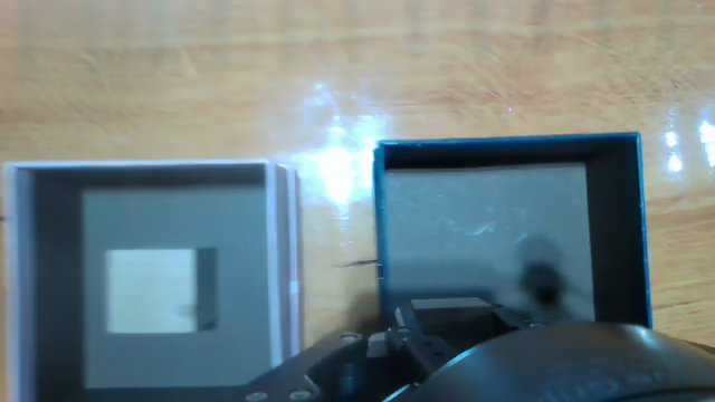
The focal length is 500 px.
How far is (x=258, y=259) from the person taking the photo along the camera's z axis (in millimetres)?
348

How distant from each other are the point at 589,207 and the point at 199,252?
0.849 feet

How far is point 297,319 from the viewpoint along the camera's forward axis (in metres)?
0.32

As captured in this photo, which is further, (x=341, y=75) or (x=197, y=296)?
(x=341, y=75)

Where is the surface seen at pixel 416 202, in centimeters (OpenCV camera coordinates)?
(3.6, 0.0, 35.1)

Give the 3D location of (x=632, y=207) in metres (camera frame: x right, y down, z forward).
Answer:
(0.155, 0.002, 0.293)

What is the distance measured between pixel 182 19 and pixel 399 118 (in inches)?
6.61

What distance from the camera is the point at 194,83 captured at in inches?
14.03

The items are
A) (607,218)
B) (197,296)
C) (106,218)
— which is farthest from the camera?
(106,218)

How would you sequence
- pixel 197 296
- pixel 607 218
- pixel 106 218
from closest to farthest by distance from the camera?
1. pixel 197 296
2. pixel 607 218
3. pixel 106 218

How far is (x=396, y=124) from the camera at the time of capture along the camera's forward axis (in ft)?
1.18

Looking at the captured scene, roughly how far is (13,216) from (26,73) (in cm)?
13.3

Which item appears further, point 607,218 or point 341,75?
point 341,75

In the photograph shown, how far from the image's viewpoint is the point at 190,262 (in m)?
0.30

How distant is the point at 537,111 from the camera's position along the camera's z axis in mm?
361

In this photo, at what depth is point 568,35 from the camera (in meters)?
0.36

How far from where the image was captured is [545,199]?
351 mm

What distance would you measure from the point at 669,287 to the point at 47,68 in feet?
1.52

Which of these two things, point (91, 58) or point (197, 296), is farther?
point (91, 58)

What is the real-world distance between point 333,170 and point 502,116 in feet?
0.41

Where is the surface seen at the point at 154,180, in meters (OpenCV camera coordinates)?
(-0.139, -0.015, 0.336)

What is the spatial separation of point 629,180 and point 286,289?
211mm

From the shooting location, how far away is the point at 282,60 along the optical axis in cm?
35.8
